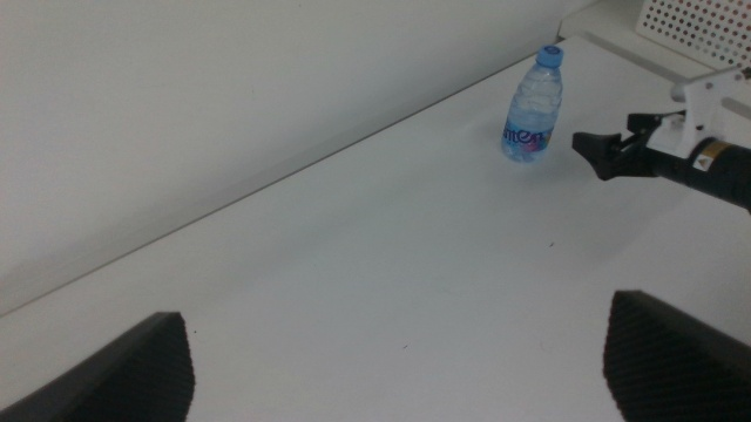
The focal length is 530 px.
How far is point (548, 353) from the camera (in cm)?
54.8
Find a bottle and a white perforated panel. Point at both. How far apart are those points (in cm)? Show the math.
Bottle: at (530, 106), depth ≈ 68.7 cm
White perforated panel: at (692, 24), depth ≈ 85.8 cm
Offset in the image plane ≈ 35.1 cm
Depth offset = 85.8 - 68.7 = 17.1 cm
Total distance = √(offset in the image plane² + depth offset²) = √(35.1² + 17.1²) = 39.0 cm
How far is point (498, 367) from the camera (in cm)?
53.8
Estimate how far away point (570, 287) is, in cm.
59.8
